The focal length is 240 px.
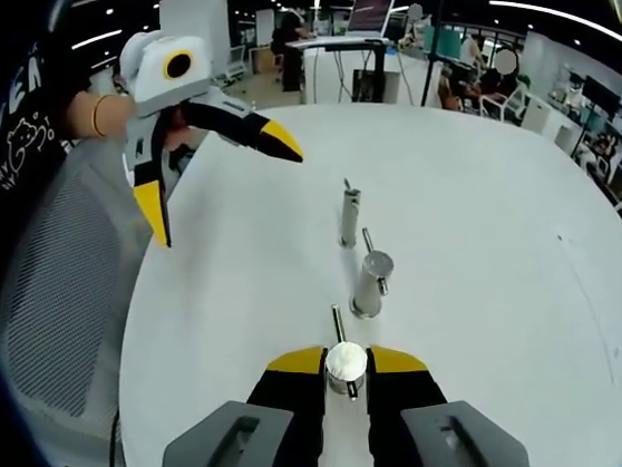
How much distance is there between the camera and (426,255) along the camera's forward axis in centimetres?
21.6

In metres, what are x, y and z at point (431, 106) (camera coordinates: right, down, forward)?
(1.086, -1.205, 1.759)

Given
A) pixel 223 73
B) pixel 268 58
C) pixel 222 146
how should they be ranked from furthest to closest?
pixel 268 58 > pixel 223 73 > pixel 222 146

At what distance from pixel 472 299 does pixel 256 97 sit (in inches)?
147.91

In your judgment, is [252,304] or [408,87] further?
[408,87]

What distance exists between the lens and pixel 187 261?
9.07 inches

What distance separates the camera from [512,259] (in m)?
0.20

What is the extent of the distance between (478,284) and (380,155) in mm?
241

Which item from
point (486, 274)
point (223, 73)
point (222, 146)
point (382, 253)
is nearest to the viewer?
point (382, 253)

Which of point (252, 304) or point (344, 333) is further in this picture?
point (252, 304)

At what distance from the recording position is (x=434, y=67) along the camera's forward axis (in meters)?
1.46

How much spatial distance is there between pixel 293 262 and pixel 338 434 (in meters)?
0.15

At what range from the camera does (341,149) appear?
358 millimetres

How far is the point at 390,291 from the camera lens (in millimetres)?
195

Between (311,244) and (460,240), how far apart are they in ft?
0.54

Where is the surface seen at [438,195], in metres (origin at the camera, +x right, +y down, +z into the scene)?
(0.167, -0.052, 0.277)

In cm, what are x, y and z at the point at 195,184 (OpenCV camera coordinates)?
(-17.7, -7.5, 32.6)

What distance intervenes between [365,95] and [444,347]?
8.122 ft

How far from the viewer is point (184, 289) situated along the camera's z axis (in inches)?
8.18

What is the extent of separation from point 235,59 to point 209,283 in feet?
13.89

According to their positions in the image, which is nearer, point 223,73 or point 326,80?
point 326,80

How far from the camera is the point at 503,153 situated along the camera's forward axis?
37.5cm

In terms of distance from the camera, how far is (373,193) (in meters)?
0.28
